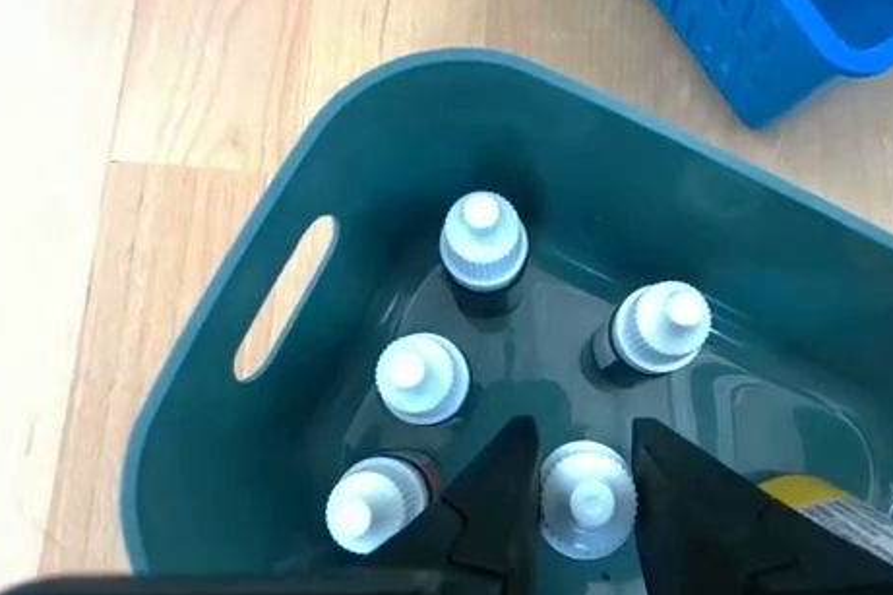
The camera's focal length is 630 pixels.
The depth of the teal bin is fourteen centimetres.
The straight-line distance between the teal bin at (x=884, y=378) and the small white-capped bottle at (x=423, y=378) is ten centimetres.
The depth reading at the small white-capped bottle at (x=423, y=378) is eleven centimetres.
